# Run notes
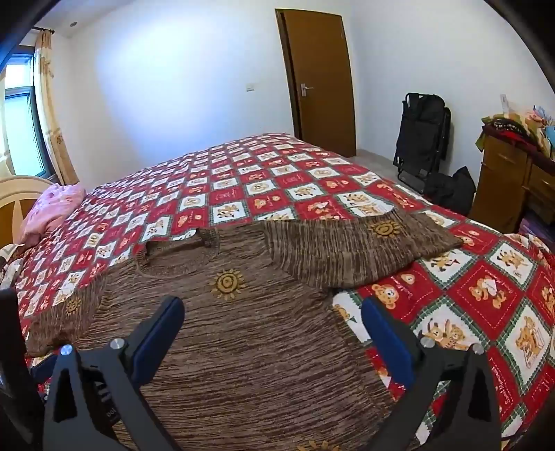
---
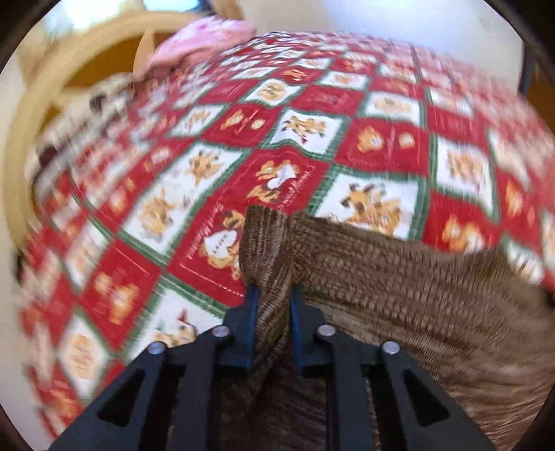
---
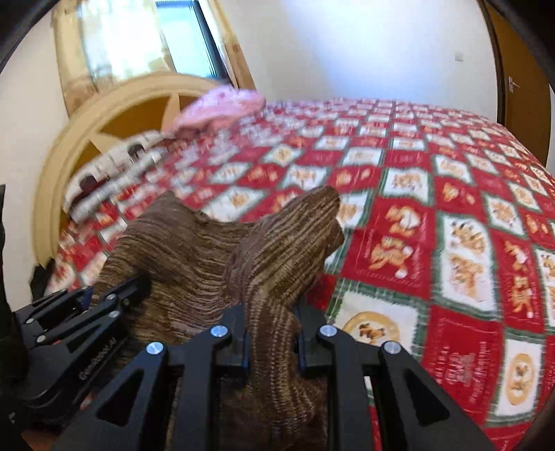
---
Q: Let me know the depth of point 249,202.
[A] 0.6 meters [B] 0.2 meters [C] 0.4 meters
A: [C]
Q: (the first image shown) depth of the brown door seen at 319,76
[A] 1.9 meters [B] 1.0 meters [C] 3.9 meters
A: [A]
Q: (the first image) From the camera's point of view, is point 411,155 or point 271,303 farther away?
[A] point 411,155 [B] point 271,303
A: [A]
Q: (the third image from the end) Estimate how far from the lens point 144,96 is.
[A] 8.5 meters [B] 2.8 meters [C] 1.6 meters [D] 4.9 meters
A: [C]
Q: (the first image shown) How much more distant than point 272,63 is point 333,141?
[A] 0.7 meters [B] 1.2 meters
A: [A]
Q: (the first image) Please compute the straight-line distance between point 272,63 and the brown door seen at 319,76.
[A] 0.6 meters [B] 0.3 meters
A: [A]
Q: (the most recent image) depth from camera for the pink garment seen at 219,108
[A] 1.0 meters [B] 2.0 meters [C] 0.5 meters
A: [A]
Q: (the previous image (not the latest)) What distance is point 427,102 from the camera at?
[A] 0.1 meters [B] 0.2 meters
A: [B]
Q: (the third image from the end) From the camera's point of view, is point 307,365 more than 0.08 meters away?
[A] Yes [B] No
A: [A]
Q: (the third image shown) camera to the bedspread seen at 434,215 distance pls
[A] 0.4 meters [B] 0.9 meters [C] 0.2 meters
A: [C]
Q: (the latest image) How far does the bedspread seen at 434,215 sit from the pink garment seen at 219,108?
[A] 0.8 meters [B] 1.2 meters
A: [B]
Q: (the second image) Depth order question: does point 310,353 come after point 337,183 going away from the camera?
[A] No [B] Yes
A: [A]
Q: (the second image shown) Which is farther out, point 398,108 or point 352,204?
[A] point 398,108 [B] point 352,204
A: [A]
